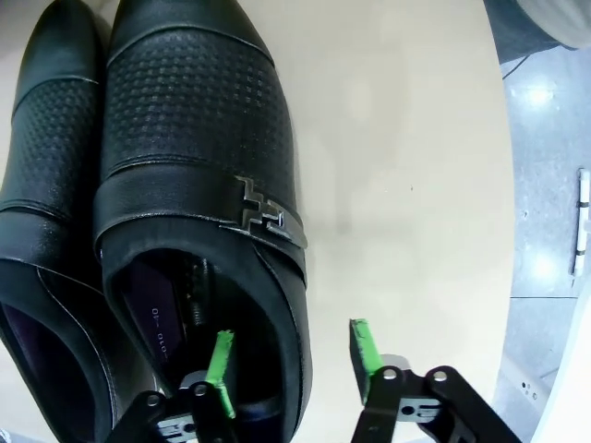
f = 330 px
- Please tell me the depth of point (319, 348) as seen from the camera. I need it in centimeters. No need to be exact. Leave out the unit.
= 22
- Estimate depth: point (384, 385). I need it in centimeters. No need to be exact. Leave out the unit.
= 9
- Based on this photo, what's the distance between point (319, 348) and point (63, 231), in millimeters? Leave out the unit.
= 171
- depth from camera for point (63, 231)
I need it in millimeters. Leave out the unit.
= 121
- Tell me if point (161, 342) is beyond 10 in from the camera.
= no
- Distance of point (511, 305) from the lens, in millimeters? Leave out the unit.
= 1211
